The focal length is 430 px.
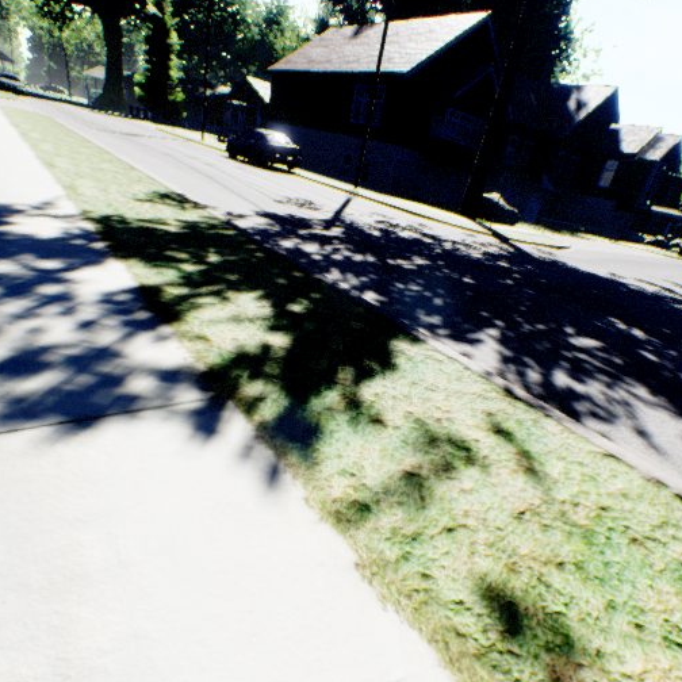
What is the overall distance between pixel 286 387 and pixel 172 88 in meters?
70.2

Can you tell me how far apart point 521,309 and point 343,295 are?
291 cm

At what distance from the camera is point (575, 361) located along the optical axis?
4424 millimetres

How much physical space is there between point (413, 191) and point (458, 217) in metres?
11.3

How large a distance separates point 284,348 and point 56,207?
4408mm

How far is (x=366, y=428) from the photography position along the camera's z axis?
239cm

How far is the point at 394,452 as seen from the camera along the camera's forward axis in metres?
2.23

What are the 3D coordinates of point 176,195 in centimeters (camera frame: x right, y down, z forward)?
(-305, -269, 841)

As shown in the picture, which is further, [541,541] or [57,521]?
[541,541]

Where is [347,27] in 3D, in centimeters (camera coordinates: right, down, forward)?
(57, -2429, 3497)

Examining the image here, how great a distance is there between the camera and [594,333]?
5584mm

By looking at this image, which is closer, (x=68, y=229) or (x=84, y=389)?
(x=84, y=389)

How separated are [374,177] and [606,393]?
82.4 feet

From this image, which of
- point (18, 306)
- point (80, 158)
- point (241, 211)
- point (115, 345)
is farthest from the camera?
point (80, 158)

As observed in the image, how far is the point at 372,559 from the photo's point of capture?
1.59 meters

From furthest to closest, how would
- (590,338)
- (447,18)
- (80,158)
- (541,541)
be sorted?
(447,18), (80,158), (590,338), (541,541)

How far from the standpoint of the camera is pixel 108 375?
2.43m

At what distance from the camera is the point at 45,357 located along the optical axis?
2.48 meters

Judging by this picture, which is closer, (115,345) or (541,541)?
(541,541)

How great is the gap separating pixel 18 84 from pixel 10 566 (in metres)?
54.0

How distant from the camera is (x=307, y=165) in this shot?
32287mm

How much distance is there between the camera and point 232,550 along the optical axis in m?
1.54

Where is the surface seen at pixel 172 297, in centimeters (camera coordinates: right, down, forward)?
(-137, -35, 366)
